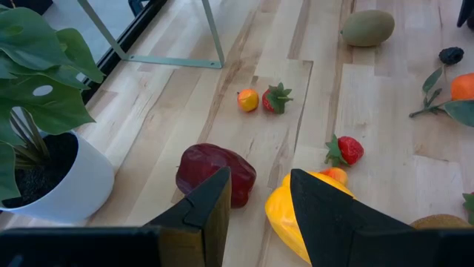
The maroon fruit at (201, 165) within 300 mm of the fingers' ends? Reply YES or NO.
YES.
If the gripper moves 100 mm in the direction it points, is it still short of the yellow fruit at (283, 211), or not? Reply YES or NO.
NO.
what's the side-to-side gap from the fingers to the yellow fruit at (283, 211)
Right by 27 mm.
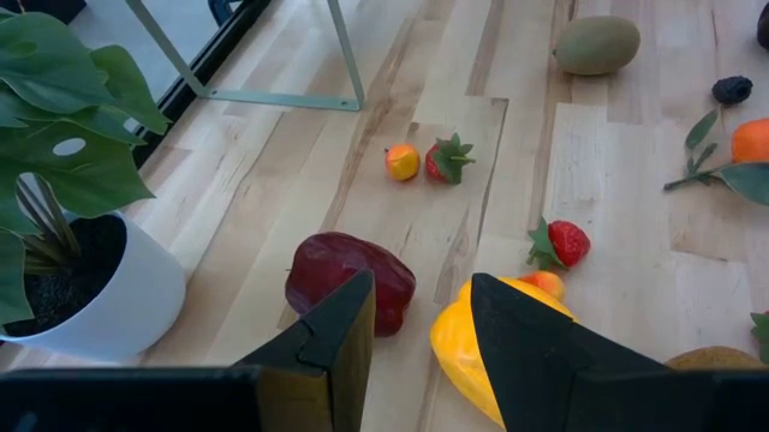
The potted plant at (72, 276) within 100 mm of the fingers' ends? Reply YES or NO.
NO.
